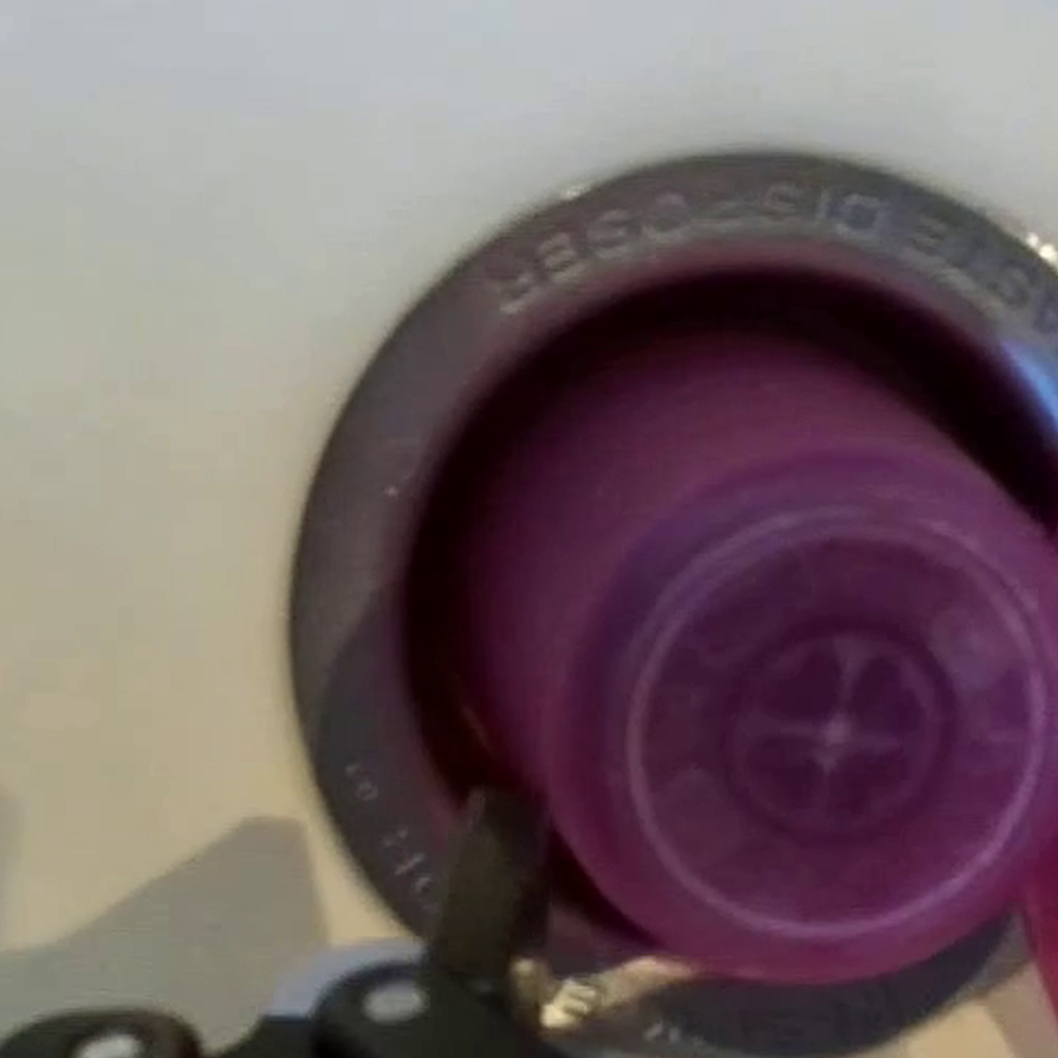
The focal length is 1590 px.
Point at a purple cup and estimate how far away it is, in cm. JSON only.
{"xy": [776, 650], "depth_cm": 15.5}
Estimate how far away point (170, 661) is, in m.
0.19
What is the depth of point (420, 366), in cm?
18.3
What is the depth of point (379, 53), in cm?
17.4
